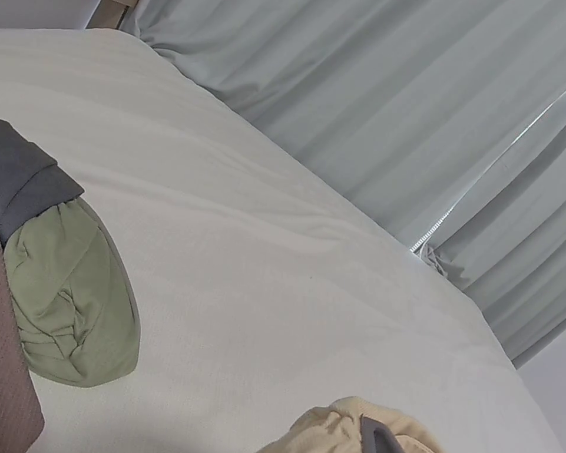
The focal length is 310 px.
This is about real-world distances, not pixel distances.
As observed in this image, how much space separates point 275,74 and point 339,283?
2.545 feet

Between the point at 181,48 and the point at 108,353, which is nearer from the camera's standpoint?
the point at 108,353

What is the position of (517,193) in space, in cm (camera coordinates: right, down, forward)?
(100.8, -17.4, 109.2)

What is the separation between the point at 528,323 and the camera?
55.78 inches

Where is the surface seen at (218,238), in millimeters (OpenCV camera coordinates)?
(-85, 15, 403)

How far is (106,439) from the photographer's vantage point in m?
0.155

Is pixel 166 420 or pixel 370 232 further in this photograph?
pixel 370 232

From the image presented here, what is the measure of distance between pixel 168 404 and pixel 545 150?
5.040 ft

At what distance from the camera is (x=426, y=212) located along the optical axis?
1.199 m

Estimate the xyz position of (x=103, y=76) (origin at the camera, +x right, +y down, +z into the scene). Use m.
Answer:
(-0.360, -0.296, 0.550)

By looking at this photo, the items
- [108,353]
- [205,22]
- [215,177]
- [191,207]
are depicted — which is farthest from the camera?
[205,22]

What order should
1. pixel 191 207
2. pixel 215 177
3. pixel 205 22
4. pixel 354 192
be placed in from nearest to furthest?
1. pixel 191 207
2. pixel 215 177
3. pixel 205 22
4. pixel 354 192

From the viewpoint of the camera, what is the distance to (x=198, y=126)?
68.9 cm

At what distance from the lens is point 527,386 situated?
1418mm

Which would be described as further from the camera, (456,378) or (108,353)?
(456,378)

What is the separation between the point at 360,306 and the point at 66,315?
17.59 inches

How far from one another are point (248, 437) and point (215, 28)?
110.4cm

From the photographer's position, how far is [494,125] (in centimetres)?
100.2

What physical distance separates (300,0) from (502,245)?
1342 millimetres

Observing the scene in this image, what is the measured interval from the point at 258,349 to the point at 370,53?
1.018m

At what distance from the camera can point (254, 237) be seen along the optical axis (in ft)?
1.533

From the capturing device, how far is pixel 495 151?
104.5 cm

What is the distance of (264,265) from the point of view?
0.426m
